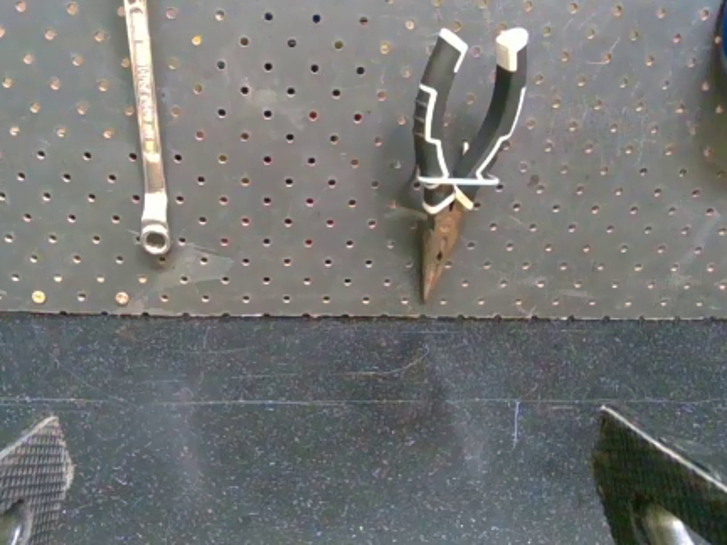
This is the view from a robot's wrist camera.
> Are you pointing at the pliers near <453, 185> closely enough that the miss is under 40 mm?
no
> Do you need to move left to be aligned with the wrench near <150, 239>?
yes
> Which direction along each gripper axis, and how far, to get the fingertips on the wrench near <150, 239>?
The fingertips will meet the wrench near <150, 239> after a gripper-frame move of 116 mm to the left, 72 mm down and 221 mm forward.
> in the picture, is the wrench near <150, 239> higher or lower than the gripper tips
In the picture, the wrench near <150, 239> appears higher than the gripper tips.
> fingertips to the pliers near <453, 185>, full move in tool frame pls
Measured from the fingertips in the end effector's frame, the pliers near <453, 185> lie 60 mm to the right, 30 mm down and 213 mm forward.
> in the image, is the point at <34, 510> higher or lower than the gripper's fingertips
The point at <34, 510> is lower in the image.
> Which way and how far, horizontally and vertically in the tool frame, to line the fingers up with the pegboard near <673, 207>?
You'd move 212 mm to the right and 60 mm down.
